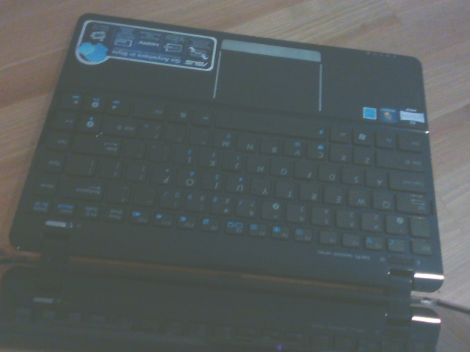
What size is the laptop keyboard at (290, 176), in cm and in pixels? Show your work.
True size ~ 29.2 cm
Endpoints: (38, 156), (429, 188)
Size in the image = sqrt((429 - 38)**2 + (188 - 156)**2) = 392 px
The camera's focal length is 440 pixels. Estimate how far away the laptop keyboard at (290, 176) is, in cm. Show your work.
Distance = focal length * true size / size in the image = 440 * 29.2 / 392 = 32.8 cm
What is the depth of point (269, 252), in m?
0.313
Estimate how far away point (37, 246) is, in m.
0.303
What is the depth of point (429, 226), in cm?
32.9
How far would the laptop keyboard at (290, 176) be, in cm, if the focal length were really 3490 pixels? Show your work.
Distance = focal length * true size / size in the image = 3490 * 29.2 / 392 = 260.0 cm
